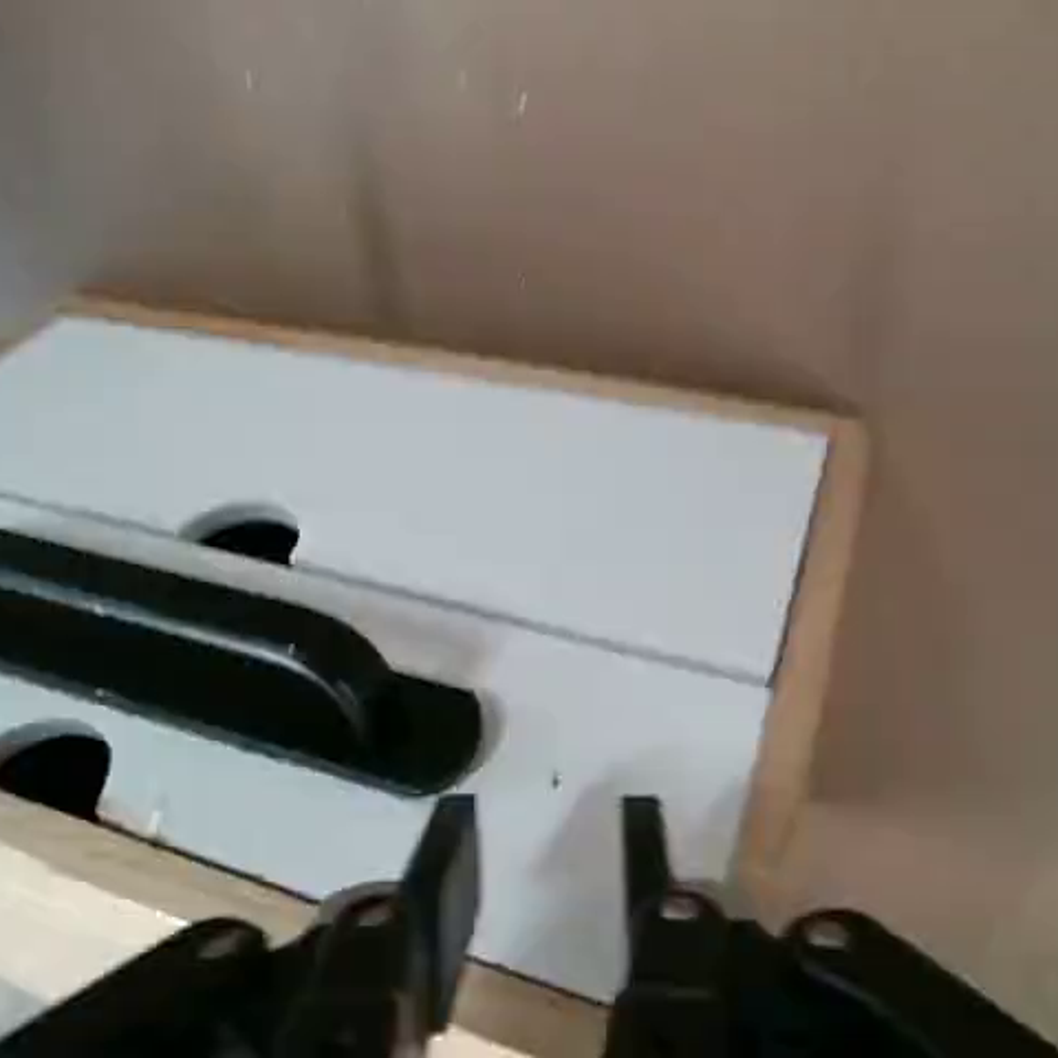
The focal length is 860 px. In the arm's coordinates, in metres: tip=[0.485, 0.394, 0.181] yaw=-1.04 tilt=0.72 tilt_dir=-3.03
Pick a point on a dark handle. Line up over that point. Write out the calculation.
Dark handle: at (157, 653)
Where the gripper would land: (758, 338)
Gap right in the picture ≈ -0.115 m
Gap up in the picture ≈ -0.020 m
Picture right, in the arm's axes = (cos(yaw), sin(yaw)) = (cos(-1.04), sin(-1.04)) = (0.506, -0.862)
Picture up, in the arm's axes = (-sin(yaw), cos(yaw)) = (0.862, 0.506)
Move = gap right × picture right + gap up × picture up = -0.115 × (0.506, -0.862) + (-0.020) × (0.862, 0.506) = (-0.075, 0.089) m
Goal = tip + move = (0.485, 0.394) + (-0.075, 0.089) = (0.410, 0.483) m
Distance to move = √((-0.075)² + 0.089²) = 0.116 m
Lined up to begin with (within 0.02 m)? 0.116 ≥ 0.02, so no
